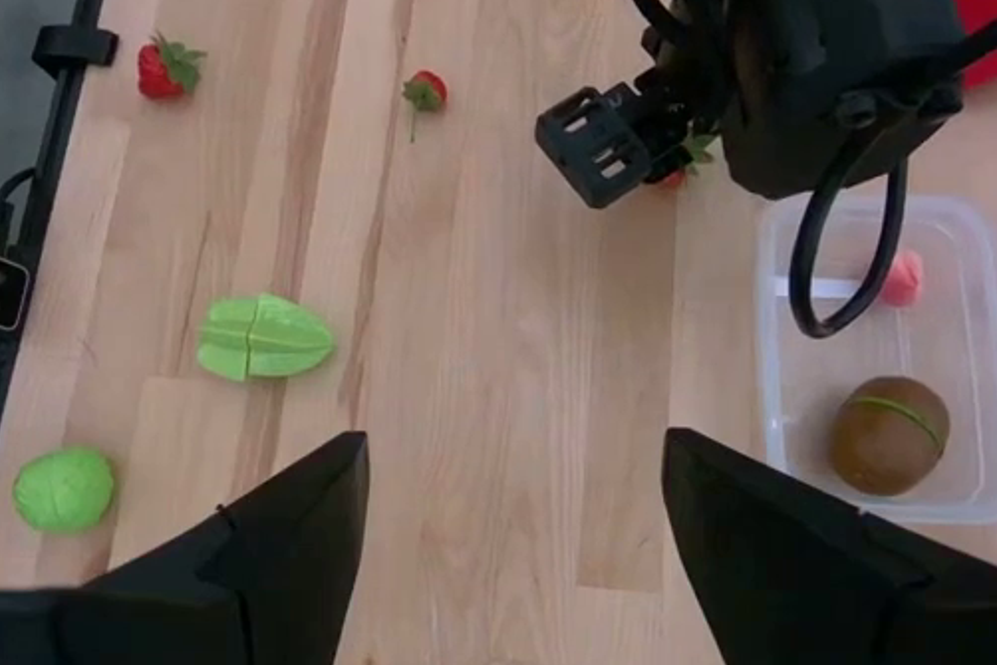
Query: From the camera's view, which of the two is not the rightmost: the brown oval fruit at column 892, row 425 or the strawberry at column 167, row 62?
Result: the strawberry
Query: Hooking the strawberry at column 167, row 62 and towing it rightward across the picture would take it which way, away from the centre or toward the centre?
Result: toward the centre
Query: If the brown oval fruit at column 892, row 425 slid sideways at a constant speed, which way, left or right, would get it out of the photo sooner?
Result: right
